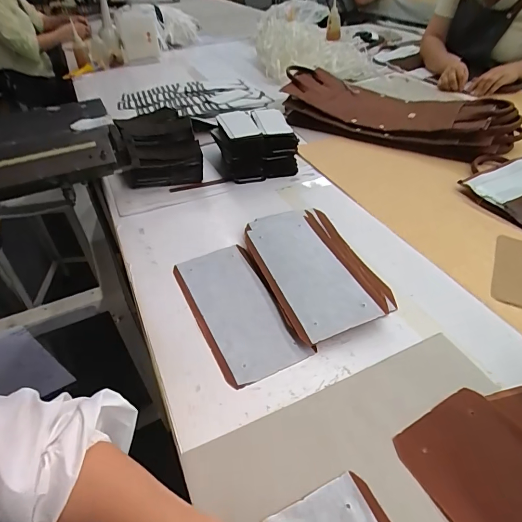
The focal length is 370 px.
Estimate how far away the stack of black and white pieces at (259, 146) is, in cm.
84.5
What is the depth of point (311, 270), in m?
0.566
